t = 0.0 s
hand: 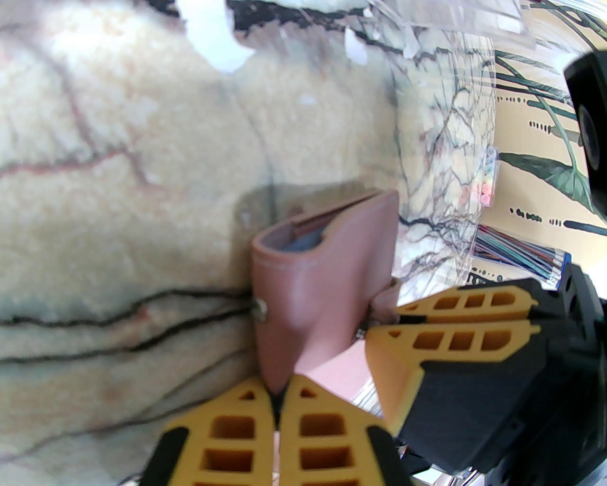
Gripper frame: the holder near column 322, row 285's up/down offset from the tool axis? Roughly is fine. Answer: Up 4 cm
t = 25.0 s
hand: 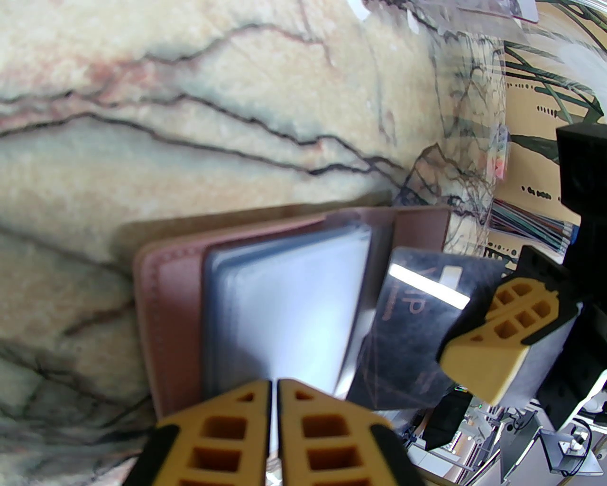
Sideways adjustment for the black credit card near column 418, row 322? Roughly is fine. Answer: Right 6 cm
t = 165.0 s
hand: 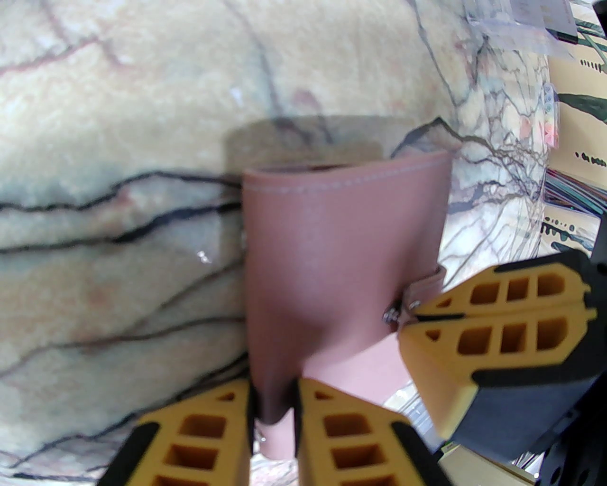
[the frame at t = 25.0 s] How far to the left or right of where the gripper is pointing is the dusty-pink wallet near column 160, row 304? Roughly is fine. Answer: Left 2 cm
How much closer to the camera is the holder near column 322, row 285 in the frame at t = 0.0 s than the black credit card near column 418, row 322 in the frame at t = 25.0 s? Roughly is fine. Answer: 3 cm
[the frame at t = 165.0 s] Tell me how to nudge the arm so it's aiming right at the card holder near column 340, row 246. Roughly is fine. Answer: Right 2 cm, up 5 cm
